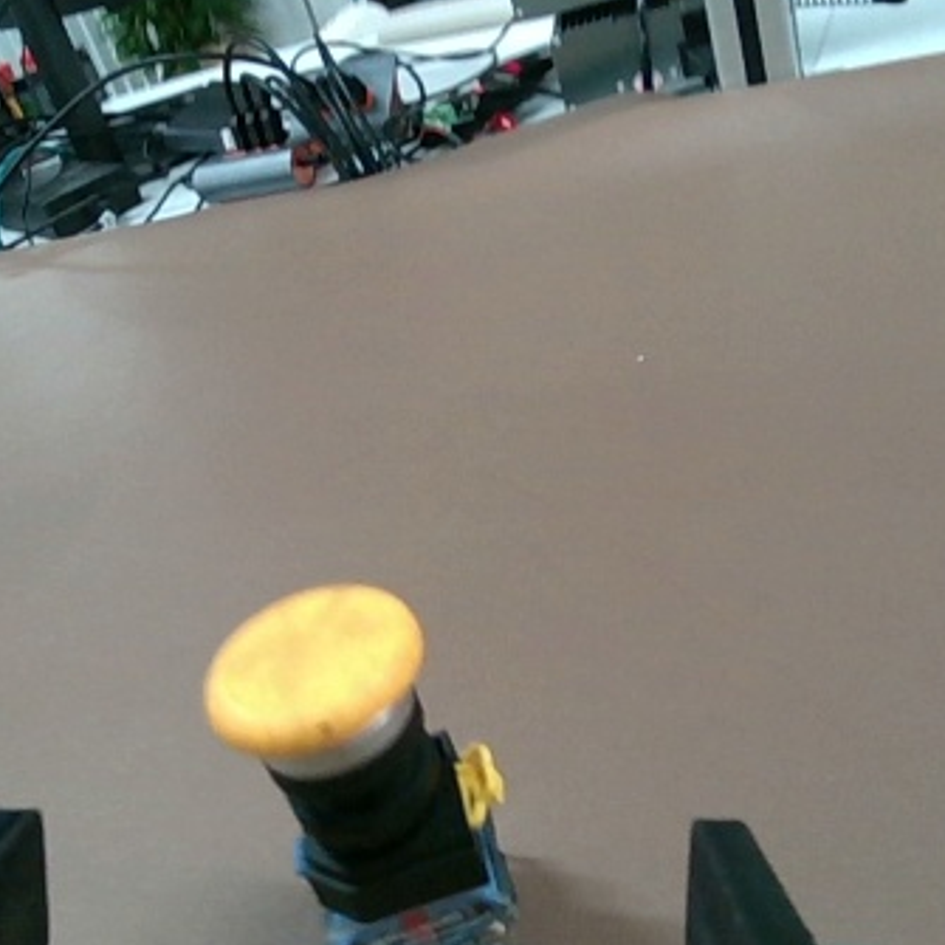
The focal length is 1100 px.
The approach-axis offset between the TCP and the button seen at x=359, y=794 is 2 centimeters.
